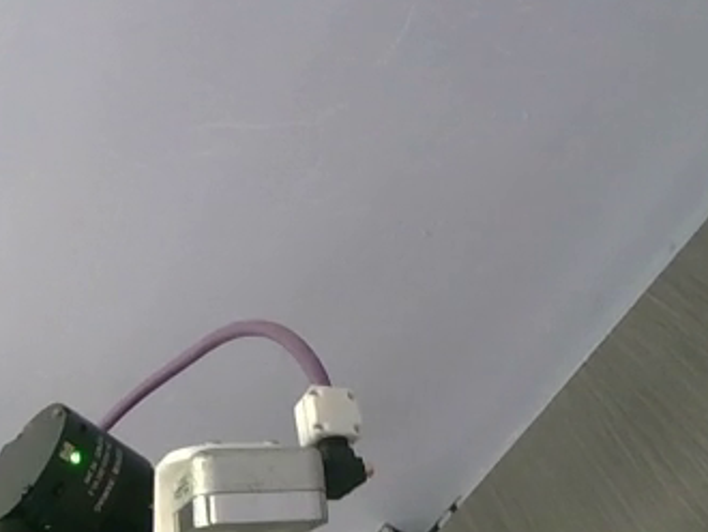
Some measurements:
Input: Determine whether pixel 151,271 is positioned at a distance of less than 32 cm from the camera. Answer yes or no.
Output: no
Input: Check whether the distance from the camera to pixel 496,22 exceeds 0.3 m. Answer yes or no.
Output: yes
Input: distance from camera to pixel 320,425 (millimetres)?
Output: 280 mm
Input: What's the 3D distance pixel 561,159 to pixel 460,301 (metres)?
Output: 0.140 m
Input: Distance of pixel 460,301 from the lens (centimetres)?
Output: 73.2 cm
